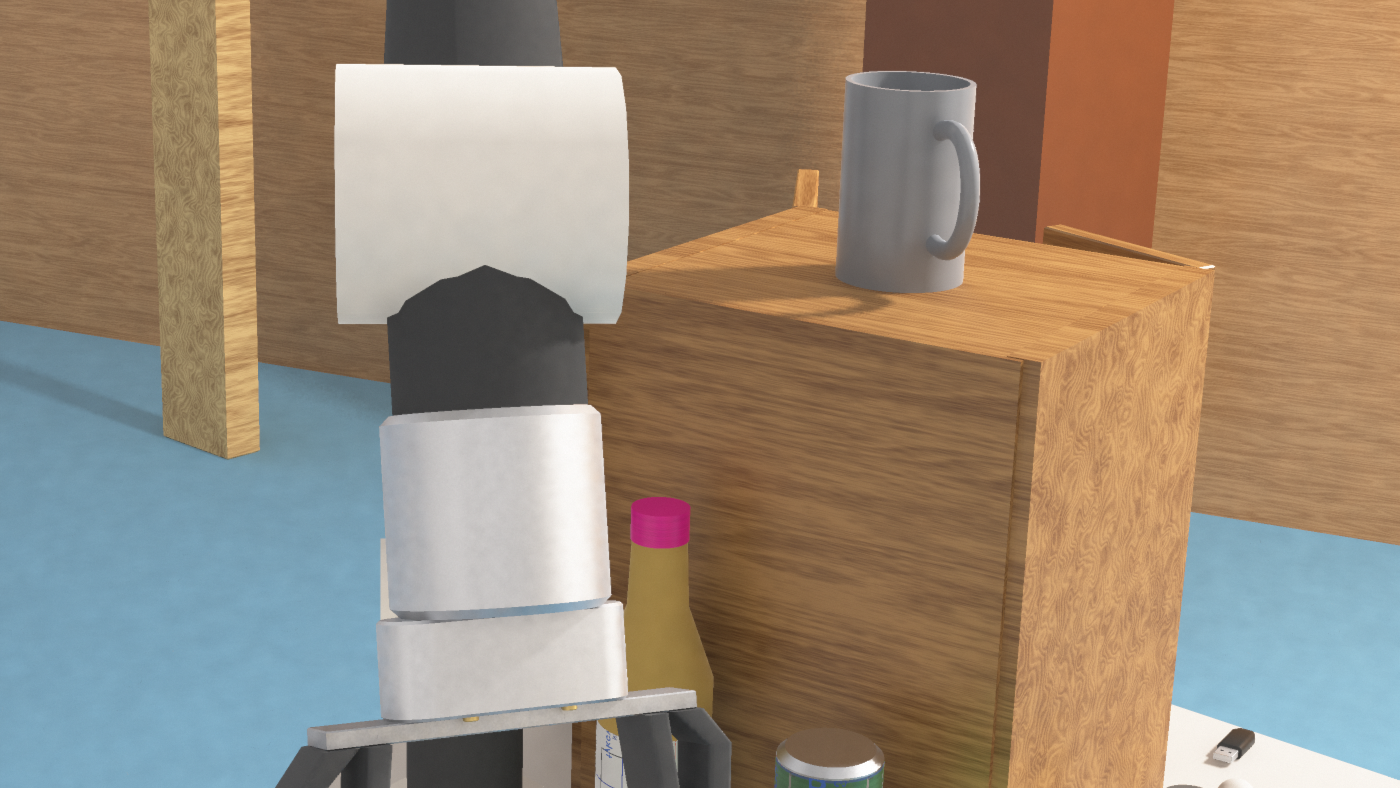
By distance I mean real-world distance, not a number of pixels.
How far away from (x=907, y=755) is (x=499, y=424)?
51.9cm

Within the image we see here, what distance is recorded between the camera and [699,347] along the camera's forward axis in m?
1.18

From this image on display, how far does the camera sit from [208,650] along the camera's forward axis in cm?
339.8

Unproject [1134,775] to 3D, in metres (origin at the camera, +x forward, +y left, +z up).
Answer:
(1.313, -0.248, -0.218)

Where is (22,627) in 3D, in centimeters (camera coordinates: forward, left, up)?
(345.8, 102.0, -35.2)

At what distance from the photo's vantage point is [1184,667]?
346.0 centimetres

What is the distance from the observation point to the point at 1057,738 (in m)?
1.19

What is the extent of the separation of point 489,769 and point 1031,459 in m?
0.34

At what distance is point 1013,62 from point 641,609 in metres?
2.24

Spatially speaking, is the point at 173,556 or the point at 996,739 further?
the point at 173,556

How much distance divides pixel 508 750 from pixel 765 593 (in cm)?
16.8

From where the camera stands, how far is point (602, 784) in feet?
3.90

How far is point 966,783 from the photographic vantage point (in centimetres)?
115.0

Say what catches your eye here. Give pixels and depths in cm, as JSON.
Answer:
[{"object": "mug", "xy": [907, 181], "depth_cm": 118.5}]

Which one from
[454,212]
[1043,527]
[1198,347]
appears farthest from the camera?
[1198,347]

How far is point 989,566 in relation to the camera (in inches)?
43.88

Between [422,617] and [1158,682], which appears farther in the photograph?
[1158,682]

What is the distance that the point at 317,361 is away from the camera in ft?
15.78
